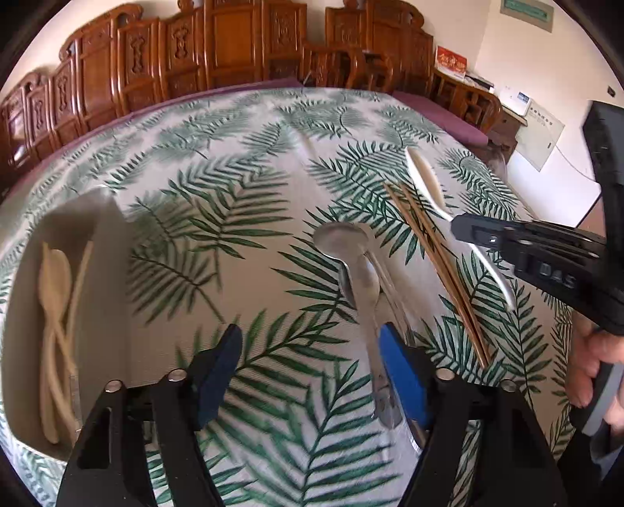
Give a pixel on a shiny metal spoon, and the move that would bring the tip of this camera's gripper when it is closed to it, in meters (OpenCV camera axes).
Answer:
(343, 242), offset (0.025, -0.053, 0.060)

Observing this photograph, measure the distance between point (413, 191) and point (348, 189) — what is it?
80 mm

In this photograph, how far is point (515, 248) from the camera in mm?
94

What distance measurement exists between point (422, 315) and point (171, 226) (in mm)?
220

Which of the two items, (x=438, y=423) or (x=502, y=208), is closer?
(x=438, y=423)

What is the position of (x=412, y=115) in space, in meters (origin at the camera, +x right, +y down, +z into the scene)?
(0.230, -0.345, 0.437)

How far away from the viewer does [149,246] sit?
0.566ft

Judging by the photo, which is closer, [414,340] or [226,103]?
[414,340]

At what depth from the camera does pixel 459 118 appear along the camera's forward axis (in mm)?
866

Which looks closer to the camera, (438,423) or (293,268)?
(438,423)

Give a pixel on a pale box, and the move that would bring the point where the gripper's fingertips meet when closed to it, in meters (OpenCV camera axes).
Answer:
[112,242], offset (-0.148, -0.052, 0.002)

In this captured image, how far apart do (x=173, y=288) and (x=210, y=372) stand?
0.340 ft

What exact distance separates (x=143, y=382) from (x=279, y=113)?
41.2cm

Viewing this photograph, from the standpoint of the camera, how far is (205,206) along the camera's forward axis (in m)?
0.203

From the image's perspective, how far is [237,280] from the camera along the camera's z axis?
6.43 inches

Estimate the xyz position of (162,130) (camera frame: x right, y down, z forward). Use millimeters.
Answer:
(-259, -234, 308)

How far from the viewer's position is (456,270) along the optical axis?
0.187m

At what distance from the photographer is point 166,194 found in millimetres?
211

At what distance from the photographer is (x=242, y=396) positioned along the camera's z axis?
0.120 m
